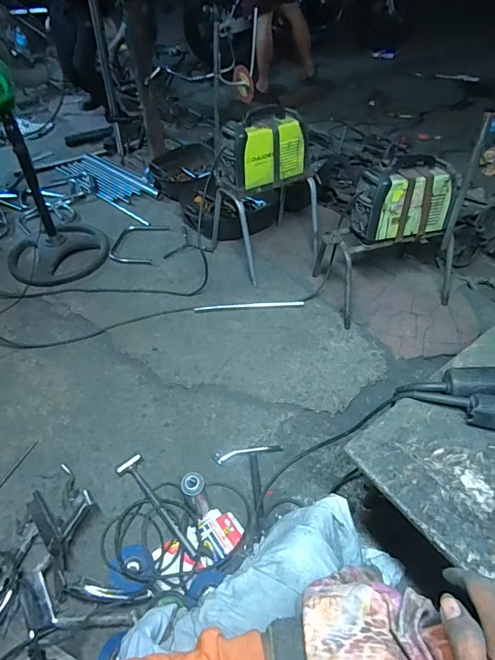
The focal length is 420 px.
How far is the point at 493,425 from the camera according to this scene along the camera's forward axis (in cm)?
76.0

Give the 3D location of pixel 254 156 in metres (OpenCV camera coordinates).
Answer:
(0.022, -0.568, 1.383)

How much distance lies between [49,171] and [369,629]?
2.646m

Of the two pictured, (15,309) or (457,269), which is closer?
(15,309)

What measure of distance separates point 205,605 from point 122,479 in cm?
70.0

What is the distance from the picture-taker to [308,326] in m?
1.482

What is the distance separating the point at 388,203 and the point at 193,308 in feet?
2.500

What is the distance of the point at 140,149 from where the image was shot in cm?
233.4

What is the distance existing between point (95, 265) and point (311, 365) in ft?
3.313

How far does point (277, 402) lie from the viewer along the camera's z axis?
4.274ft

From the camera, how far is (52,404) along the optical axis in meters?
1.347

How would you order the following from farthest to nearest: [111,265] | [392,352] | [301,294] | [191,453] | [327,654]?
[111,265], [301,294], [392,352], [191,453], [327,654]

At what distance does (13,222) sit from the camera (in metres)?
2.020

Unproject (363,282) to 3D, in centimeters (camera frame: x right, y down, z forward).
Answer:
(44.9, -18.5, 164.1)

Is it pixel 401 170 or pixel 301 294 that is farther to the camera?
pixel 301 294

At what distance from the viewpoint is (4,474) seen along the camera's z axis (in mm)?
1193

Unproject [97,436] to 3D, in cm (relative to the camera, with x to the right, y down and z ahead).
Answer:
(-44.7, 31.7, 126.9)

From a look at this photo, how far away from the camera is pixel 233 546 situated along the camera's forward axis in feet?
3.392

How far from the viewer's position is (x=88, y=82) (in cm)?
241.7

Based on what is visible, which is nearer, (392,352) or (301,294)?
(392,352)

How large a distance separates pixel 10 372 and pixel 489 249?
203.6cm

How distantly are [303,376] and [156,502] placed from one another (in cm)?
56.4

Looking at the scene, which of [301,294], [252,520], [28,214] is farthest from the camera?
[28,214]
